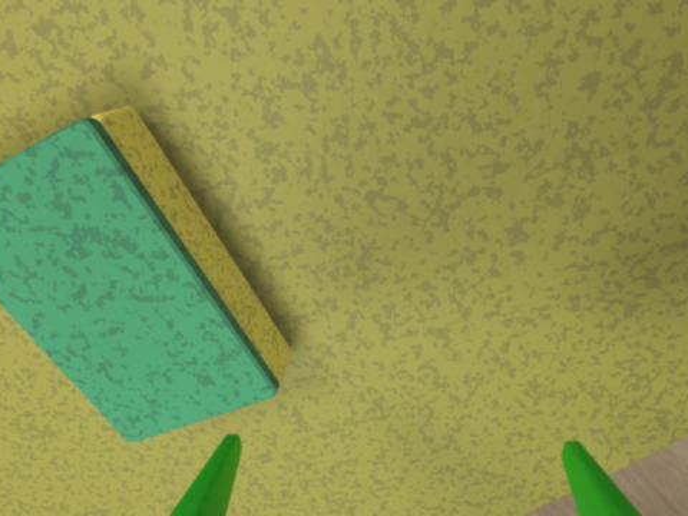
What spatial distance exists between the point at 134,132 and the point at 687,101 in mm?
171

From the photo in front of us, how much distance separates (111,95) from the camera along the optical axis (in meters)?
0.157

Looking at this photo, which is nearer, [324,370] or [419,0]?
[419,0]

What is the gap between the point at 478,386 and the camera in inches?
7.48

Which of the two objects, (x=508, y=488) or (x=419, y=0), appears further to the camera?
(x=508, y=488)

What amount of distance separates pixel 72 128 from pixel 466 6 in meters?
0.116

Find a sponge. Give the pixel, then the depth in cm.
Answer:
(116, 275), 15.6 cm

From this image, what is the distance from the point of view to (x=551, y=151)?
5.69 inches

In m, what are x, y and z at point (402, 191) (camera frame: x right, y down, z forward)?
(0.020, -0.023, 0.157)

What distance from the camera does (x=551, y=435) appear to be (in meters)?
0.197

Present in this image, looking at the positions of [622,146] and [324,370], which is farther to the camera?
[324,370]

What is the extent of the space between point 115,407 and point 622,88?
0.208 metres

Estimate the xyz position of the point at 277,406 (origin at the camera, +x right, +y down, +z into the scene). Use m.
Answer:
(-0.029, 0.066, 0.209)

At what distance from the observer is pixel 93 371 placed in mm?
176

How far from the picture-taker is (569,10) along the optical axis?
127mm

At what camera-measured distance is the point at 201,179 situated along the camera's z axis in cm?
16.5

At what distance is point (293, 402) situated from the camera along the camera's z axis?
8.14 inches
